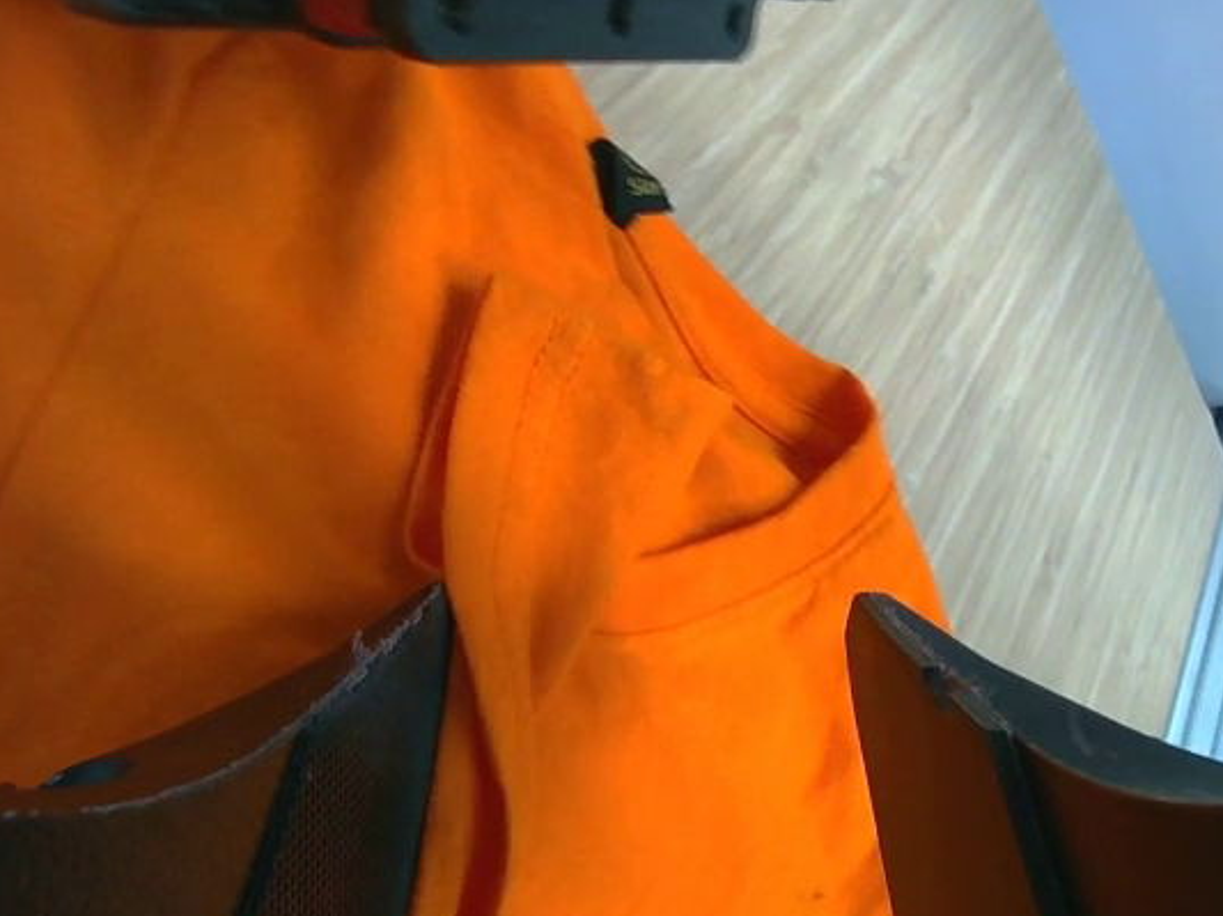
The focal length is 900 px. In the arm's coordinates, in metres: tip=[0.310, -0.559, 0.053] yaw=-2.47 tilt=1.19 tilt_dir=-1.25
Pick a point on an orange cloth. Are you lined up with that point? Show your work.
Orange cloth: at (306, 340)
Spot straight below the gripper: (594, 611)
Error right in the picture ≈ -0.054 m
Error up in the picture ≈ 0.039 m
Picture right, in the arm's axes = (cos(yaw), sin(yaw)) = (cos(-2.47), sin(-2.47)) = (-0.783, -0.622)
Picture up, in the arm's axes = (-sin(yaw), cos(yaw)) = (0.622, -0.783)
Move = error right · picture right + error up · picture up = -0.054 · (-0.783, -0.622) + 0.039 · (0.622, -0.783) = (0.067, 0.003) m
Goal = tip + move = (0.310, -0.559) + (0.067, 0.003) = (0.377, -0.556) m
Distance to move = √(0.067² + 0.003²) = 0.067 m
Lined up (within 0.02 m)? 0.067 ≥ 0.02, so no
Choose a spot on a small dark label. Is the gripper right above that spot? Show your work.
Small dark label: at (634, 193)
Spot straight below the gripper: (594, 611)
Error right in the picture ≈ 0.005 m
Error up in the picture ≈ 0.082 m
Picture right, in the arm's axes = (cos(yaw), sin(yaw)) = (cos(-2.47), sin(-2.47)) = (-0.783, -0.622)
Picture up, in the arm's axes = (-sin(yaw), cos(yaw)) = (0.622, -0.783)
Move = error right · picture right + error up · picture up = 0.005 · (-0.783, -0.622) + 0.082 · (0.622, -0.783) = (0.047, -0.067) m
Goal = tip + move = (0.310, -0.559) + (0.047, -0.067) = (0.357, -0.626) m
Distance to move = √(0.047² + (-0.067)²) = 0.082 m
Lined up (within 0.02 m)? 0.082 ≥ 0.02, so no
